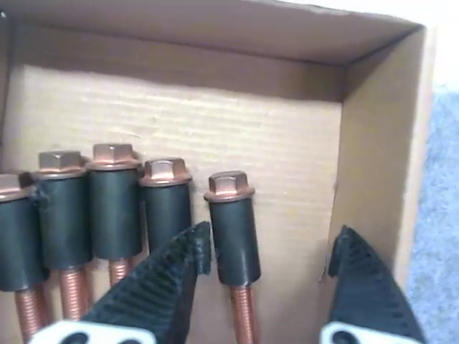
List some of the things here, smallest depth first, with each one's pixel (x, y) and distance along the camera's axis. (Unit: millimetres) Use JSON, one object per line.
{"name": "copper bolt with black sleeve", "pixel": [62, 176], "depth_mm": 117}
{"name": "copper bolt with black sleeve", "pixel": [113, 168], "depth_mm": 118}
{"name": "copper bolt with black sleeve", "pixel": [165, 183], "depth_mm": 119}
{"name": "copper bolt with black sleeve", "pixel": [23, 272], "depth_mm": 121}
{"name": "copper bolt with black sleeve", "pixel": [229, 197], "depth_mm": 121}
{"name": "cardboard box", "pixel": [325, 112], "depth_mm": 145}

